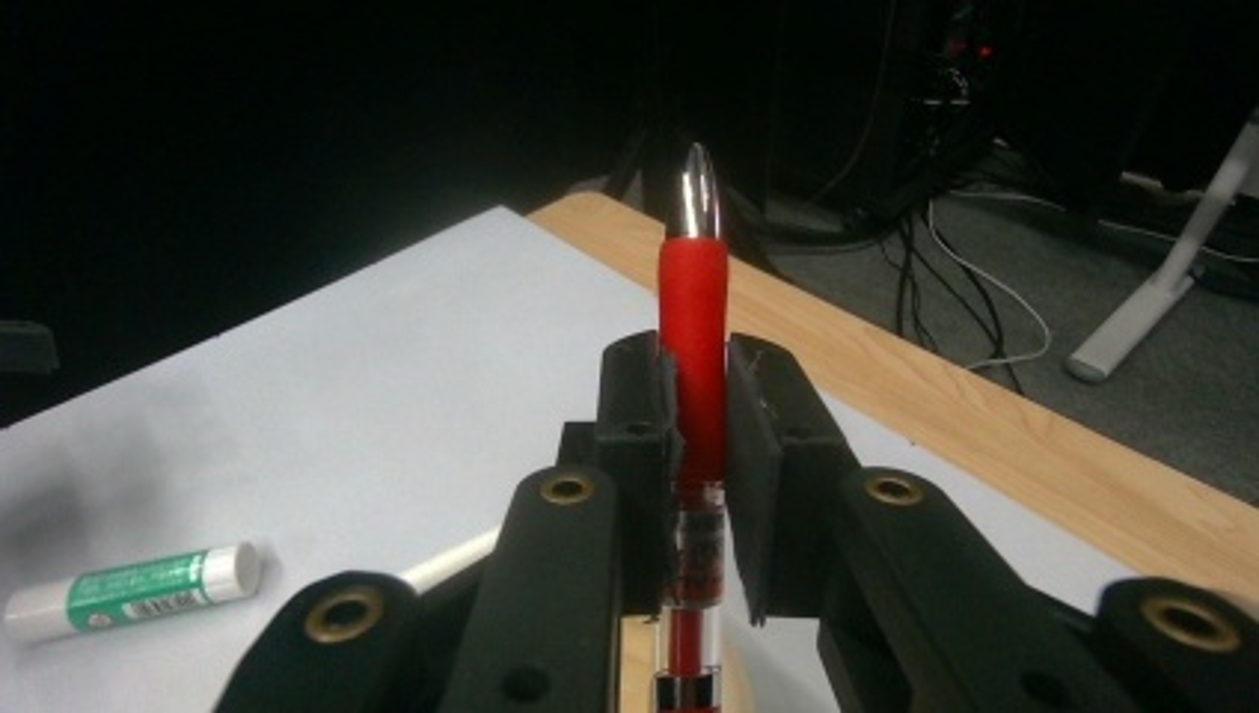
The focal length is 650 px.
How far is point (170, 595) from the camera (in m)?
0.29
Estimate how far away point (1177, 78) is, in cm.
130.7
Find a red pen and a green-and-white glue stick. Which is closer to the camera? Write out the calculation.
Red pen: at (693, 254), depth ≈ 10.5 cm
Green-and-white glue stick: at (146, 589), depth ≈ 28.7 cm
Comparison: 10.5 < 28.7
Closer: red pen
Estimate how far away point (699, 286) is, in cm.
10.5
